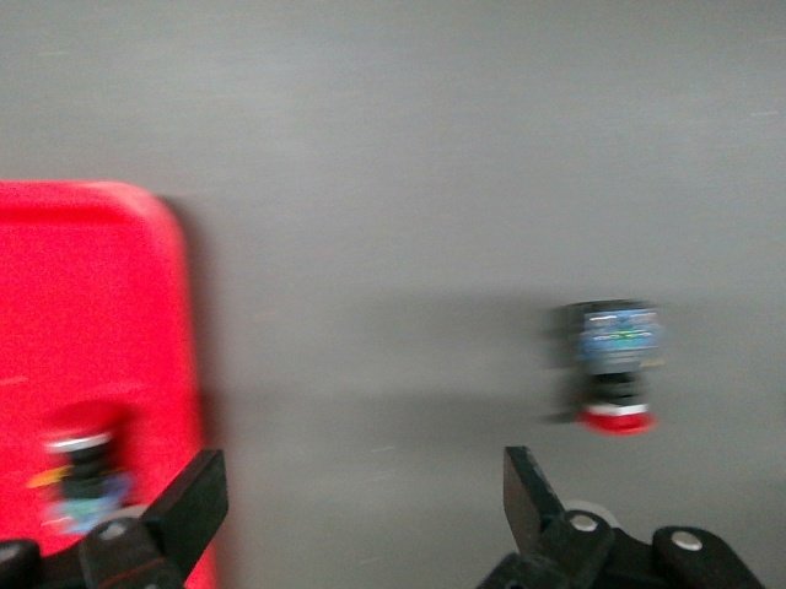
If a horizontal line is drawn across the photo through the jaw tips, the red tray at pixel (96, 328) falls above it.
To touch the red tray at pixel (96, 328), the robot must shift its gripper 18.1 cm left, 3.2 cm up and 13.9 cm forward.
